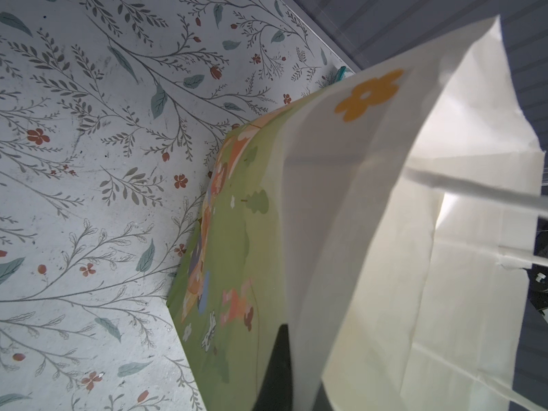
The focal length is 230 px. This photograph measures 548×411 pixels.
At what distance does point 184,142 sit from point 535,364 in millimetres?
936

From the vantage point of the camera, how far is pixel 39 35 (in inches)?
9.50

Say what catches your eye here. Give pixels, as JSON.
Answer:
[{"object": "bag", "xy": [460, 249]}]

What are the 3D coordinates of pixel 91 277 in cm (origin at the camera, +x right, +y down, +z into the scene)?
(-18.5, 6.9, 25.1)

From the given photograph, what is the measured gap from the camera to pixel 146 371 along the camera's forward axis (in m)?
0.27

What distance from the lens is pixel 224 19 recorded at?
33.6cm

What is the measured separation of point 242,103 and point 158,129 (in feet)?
0.40

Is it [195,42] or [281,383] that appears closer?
[281,383]

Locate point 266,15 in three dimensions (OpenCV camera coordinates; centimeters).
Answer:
(-1.1, -28.4, 37.1)

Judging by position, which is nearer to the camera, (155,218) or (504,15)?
(155,218)

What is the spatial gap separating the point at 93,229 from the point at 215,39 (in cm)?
27.2

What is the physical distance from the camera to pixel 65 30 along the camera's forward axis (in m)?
0.25

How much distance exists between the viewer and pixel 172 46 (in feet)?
0.98

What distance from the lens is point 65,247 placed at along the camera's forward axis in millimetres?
242

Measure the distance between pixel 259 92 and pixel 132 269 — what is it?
11.03 inches

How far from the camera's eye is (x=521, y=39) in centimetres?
36.0

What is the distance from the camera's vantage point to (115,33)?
0.27 metres
